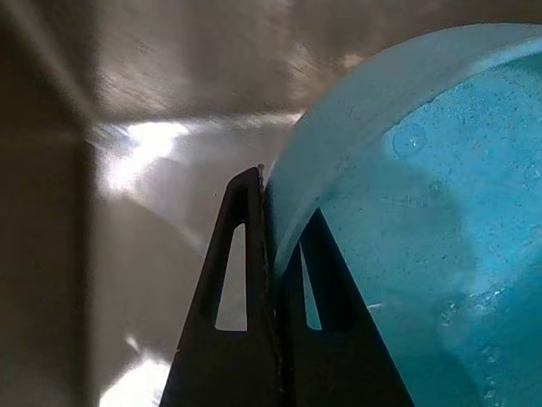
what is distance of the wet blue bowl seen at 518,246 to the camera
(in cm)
16.7 centimeters.
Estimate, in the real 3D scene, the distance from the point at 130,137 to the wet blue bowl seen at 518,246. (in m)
0.315 meters.
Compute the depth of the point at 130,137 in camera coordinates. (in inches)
15.7 inches.
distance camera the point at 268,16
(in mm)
300 millimeters.
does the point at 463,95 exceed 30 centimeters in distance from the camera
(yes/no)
No.
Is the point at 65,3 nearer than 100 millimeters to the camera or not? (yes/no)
No.
